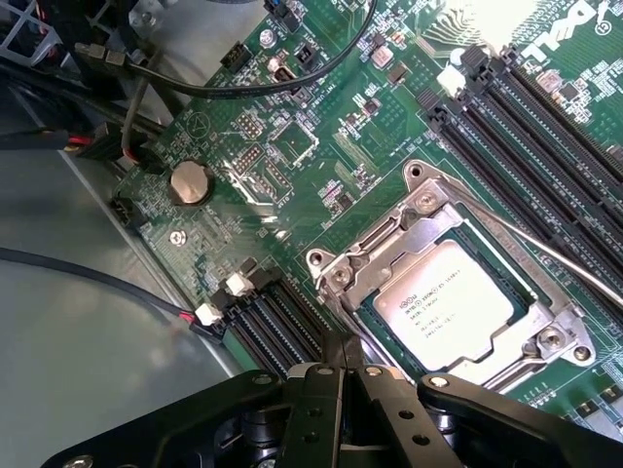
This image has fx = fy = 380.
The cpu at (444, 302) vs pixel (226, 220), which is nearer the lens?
The cpu at (444, 302), by the look of it.
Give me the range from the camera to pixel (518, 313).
14 centimetres from the camera.
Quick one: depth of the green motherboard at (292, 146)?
Close to 17 centimetres.
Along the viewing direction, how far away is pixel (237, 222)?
Looks like 18 centimetres.
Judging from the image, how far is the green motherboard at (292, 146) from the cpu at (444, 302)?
My estimate is 9 centimetres.
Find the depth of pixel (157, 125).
20 centimetres or so.
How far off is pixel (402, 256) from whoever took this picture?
Depth: 15 centimetres.
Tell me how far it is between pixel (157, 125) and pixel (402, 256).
My estimate is 14 centimetres.
